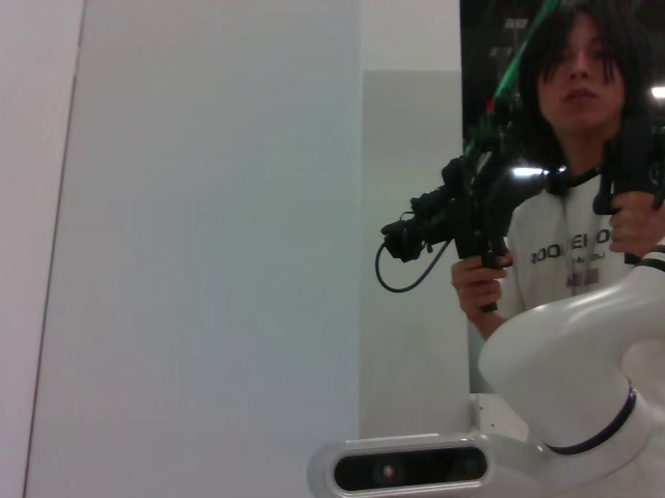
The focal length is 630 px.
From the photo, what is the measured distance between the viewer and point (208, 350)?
0.742 m

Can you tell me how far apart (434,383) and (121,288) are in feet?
3.603

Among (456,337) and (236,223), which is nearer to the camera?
(236,223)

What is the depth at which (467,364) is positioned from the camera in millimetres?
1673

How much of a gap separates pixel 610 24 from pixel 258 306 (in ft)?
2.467

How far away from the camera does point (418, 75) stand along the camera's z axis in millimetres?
1825

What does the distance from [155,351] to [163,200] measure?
0.587ft

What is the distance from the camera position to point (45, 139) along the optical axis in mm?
727

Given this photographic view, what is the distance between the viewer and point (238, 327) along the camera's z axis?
2.454ft

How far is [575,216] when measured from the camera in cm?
108.0

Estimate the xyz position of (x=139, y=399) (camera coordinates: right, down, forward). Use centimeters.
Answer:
(-21.3, 17.0, 73.0)

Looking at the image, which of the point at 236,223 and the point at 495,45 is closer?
the point at 236,223

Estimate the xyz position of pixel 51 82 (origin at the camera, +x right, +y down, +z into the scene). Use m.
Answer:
(-0.316, -0.196, 0.737)

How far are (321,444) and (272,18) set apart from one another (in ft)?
1.751

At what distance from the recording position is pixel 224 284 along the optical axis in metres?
0.753

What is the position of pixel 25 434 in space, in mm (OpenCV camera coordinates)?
(-331, 202, 706)

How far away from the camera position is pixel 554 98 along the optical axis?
3.547 ft

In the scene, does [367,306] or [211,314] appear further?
[367,306]

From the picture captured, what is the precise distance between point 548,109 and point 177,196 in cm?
67.8

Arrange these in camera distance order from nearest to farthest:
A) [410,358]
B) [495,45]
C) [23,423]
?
[23,423] < [410,358] < [495,45]

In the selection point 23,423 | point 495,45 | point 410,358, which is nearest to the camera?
point 23,423

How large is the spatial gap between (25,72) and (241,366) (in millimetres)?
400

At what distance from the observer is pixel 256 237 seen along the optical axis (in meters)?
0.763
